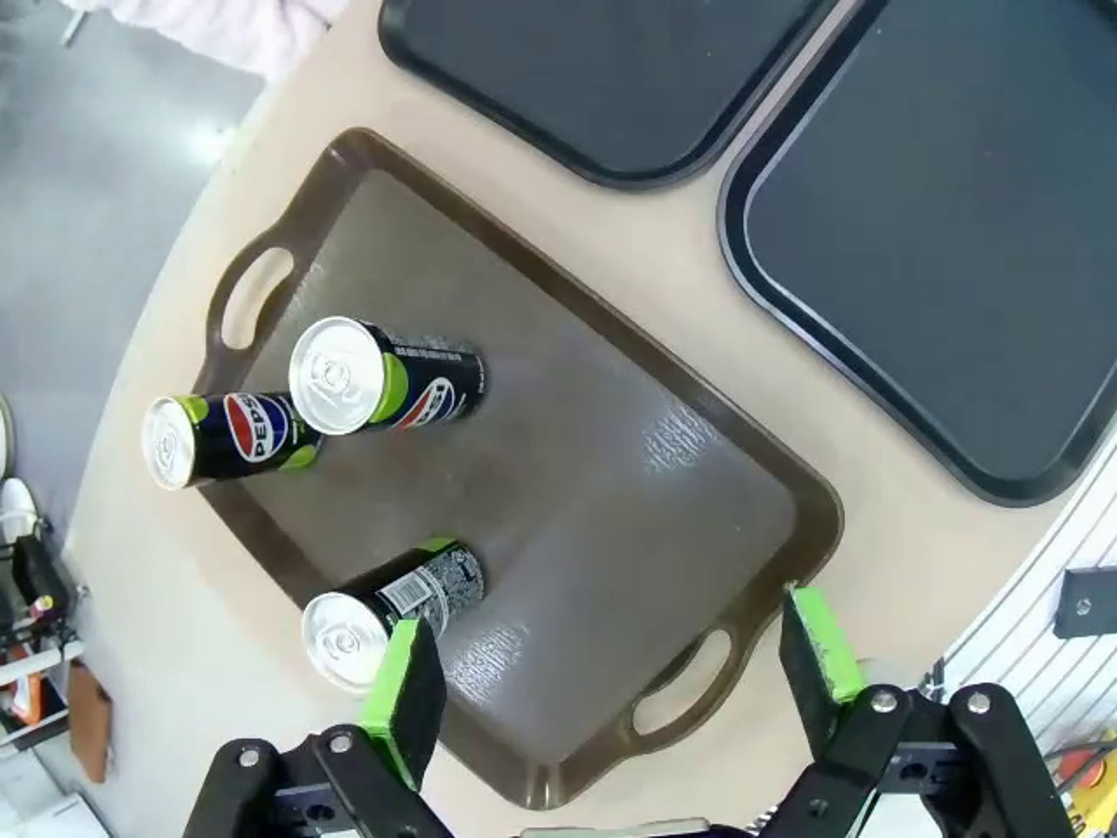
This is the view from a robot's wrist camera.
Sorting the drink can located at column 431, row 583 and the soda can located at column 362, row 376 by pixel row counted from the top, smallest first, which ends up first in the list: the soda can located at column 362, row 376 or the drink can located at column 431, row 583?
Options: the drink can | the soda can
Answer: the soda can
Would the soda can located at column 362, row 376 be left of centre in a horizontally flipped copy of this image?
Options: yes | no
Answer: no
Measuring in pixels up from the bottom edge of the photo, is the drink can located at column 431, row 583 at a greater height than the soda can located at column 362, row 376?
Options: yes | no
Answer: no
